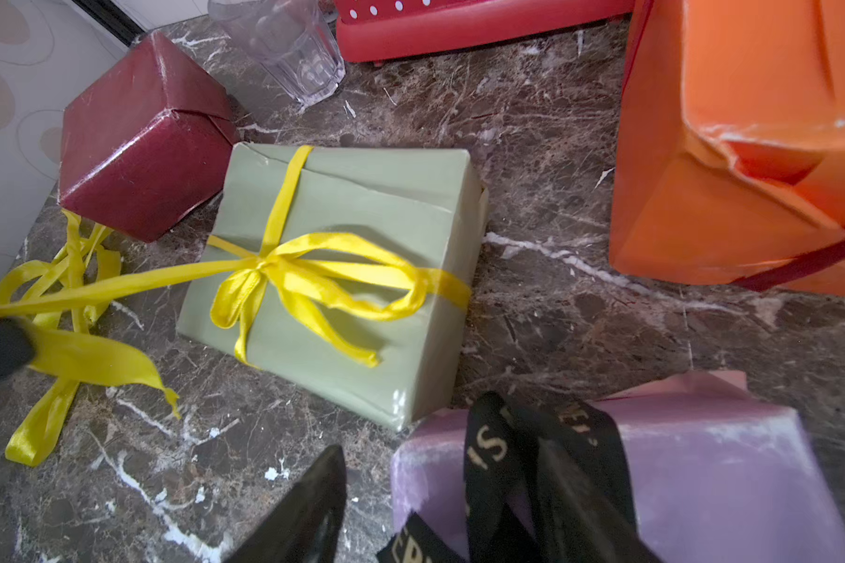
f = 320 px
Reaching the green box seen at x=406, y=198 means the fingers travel 19 mm left, 49 mm up and 106 mm forward.
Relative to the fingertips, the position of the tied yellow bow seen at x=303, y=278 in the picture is higher.
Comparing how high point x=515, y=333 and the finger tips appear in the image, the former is higher.
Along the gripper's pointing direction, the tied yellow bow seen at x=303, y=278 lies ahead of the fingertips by 72 mm.
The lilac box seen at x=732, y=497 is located 83 mm from the end effector's fingertips.
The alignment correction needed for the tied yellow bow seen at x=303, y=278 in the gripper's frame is 66 mm left and 21 mm up.
